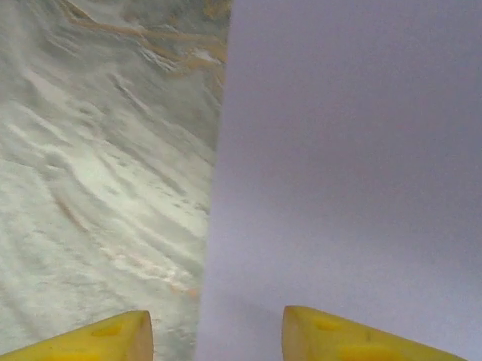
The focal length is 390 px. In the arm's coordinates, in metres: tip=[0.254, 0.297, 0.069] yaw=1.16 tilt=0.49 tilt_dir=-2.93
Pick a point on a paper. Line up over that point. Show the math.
Paper: at (373, 193)
Spot straight below the gripper: (260, 267)
Gap right in the image ≈ 0.039 m
Gap up in the image ≈ 0.028 m
Image right, in the arm's axes = (cos(yaw), sin(yaw)) = (cos(1.16), sin(1.16)) = (0.399, 0.917)
Image up, in the arm's axes = (-sin(yaw), cos(yaw)) = (-0.917, 0.399)
Move = gap right * image right + gap up * image up = 0.039 * (0.399, 0.917) + 0.028 * (-0.917, 0.399) = (-0.010, 0.047) m
Goal = tip + move = (0.254, 0.297) + (-0.010, 0.047) = (0.244, 0.344) m
Length of the move = sqrt((-0.010)^2 + 0.047^2) = 0.048 m
Lined up already (within 0.02 m)? 0.048 >= 0.02, so no
